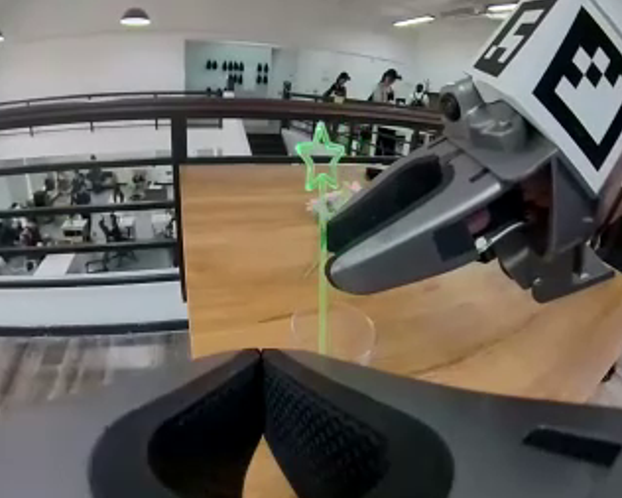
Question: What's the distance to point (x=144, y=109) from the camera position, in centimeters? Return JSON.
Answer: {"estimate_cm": 84.6}

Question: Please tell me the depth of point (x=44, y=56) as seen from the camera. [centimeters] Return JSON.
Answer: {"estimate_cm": 368.9}

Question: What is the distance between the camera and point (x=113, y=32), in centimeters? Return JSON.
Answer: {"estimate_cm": 411.6}

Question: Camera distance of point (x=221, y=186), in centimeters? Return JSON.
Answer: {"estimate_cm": 77.8}

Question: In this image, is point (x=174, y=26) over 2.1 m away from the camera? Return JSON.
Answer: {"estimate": true}

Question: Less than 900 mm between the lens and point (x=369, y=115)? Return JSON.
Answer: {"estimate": false}

